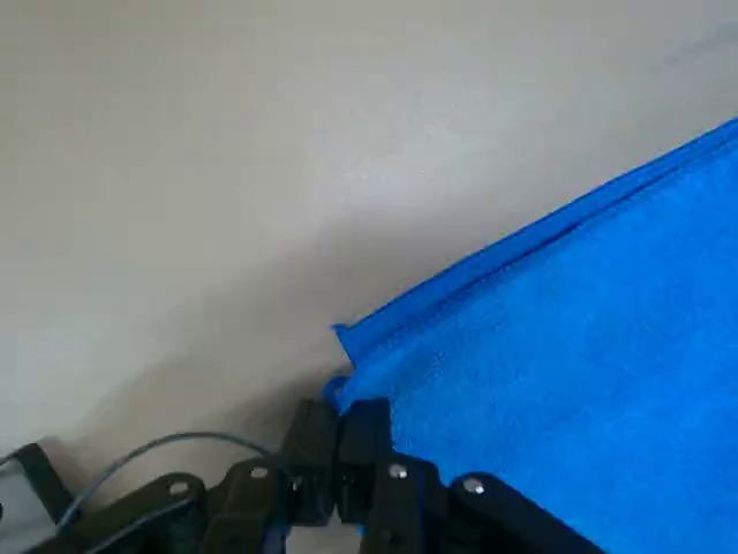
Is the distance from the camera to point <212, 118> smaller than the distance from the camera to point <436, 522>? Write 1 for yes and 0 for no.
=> 0
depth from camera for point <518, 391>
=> Approximately 20.4 cm
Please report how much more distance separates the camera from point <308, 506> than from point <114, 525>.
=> Approximately 2.6 cm
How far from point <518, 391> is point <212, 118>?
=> Approximately 19.1 cm
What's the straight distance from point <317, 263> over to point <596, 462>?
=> Approximately 16.4 cm
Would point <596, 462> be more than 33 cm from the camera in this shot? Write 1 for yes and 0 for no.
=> 0
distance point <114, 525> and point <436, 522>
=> Approximately 6.6 cm
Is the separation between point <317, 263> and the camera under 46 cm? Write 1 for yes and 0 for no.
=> 1
